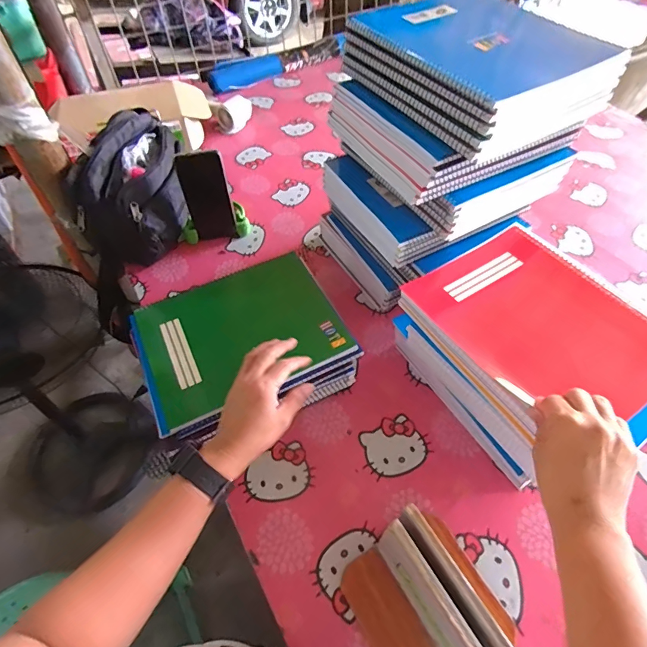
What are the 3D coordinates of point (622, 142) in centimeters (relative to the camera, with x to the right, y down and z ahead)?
(68.9, -41.7, 96.1)

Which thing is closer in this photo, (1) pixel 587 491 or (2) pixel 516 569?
(1) pixel 587 491

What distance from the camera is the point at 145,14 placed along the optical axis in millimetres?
1254

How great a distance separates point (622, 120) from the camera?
1016 mm

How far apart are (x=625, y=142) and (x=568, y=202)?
302 millimetres

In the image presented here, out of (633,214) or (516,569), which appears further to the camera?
(633,214)

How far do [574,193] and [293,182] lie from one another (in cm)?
57.8

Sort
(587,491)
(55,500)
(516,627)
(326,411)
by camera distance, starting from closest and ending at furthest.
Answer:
(587,491) < (516,627) < (326,411) < (55,500)

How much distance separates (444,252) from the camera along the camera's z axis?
23.15 inches

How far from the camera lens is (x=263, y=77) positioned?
3.858 feet

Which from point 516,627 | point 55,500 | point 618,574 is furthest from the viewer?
point 55,500

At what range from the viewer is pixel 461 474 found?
0.521 metres

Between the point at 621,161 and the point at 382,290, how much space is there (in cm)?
68.3

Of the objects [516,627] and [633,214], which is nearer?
[516,627]

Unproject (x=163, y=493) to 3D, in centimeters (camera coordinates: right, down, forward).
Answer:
(-14.8, 15.7, 38.7)

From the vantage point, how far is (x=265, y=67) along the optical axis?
3.836 ft

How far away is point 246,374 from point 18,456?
142.3 centimetres

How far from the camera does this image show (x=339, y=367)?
548mm

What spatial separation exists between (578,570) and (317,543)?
0.277m

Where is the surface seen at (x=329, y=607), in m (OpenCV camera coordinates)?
(0.006, 0.303, 0.445)

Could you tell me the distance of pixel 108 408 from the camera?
1436 millimetres

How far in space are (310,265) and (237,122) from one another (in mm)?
526

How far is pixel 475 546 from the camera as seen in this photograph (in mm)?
475
